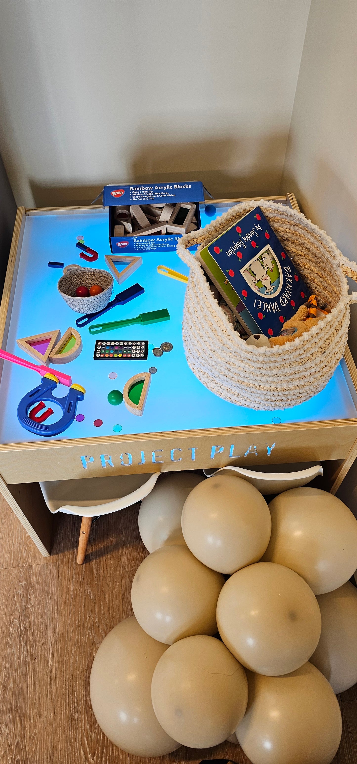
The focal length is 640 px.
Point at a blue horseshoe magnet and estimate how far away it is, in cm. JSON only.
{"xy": [48, 396], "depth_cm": 123.7}
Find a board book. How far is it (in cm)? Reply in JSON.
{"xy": [255, 274], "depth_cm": 128.0}
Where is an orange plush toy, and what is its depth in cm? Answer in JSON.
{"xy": [300, 322], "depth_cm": 126.5}
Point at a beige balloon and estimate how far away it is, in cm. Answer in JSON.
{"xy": [128, 690], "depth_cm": 119.1}
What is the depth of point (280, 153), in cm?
169.4
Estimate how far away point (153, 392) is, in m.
1.263
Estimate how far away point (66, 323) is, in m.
1.368
